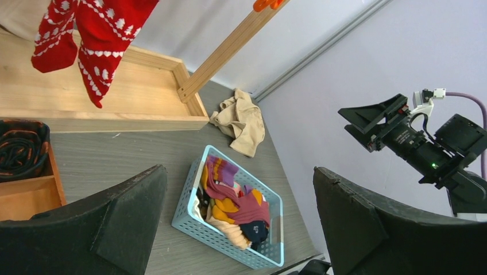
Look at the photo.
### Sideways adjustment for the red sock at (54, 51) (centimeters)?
28.8 cm to the left

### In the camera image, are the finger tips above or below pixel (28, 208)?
above

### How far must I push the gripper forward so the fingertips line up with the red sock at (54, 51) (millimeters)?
around 263 mm

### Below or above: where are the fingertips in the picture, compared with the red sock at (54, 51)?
below

